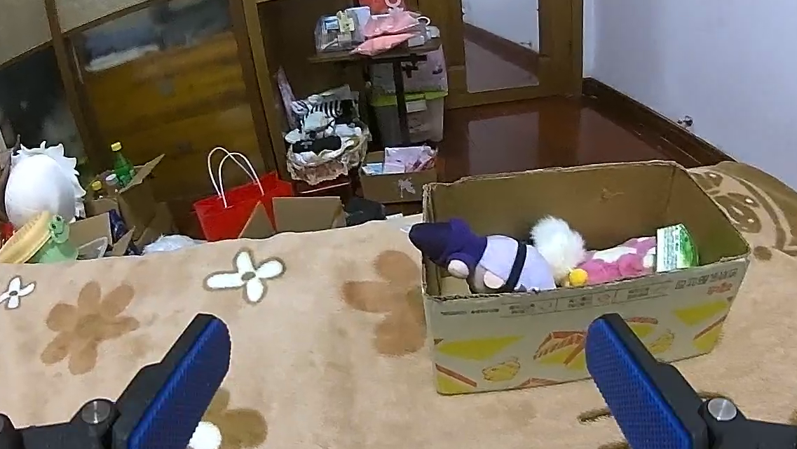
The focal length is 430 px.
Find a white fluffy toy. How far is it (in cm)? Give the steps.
Pixel: (558, 242)
Endpoints: (543, 217), (574, 268)
Size in pixels = √((574 − 543)² + (268 − 217)²) = 60 px
Physical size ≈ 5.1 cm
Depth = focal length × physical size ÷ size in pixels = 430 × 5.1 ÷ 60 = 36.5 cm
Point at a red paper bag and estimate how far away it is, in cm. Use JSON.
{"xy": [235, 206], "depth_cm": 90.4}
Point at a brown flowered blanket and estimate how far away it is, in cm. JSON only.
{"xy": [302, 354], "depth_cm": 35.6}
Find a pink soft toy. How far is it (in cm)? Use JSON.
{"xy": [617, 263], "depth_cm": 34.2}
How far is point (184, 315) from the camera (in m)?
0.411
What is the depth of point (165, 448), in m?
0.065
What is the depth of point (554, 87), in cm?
215.9
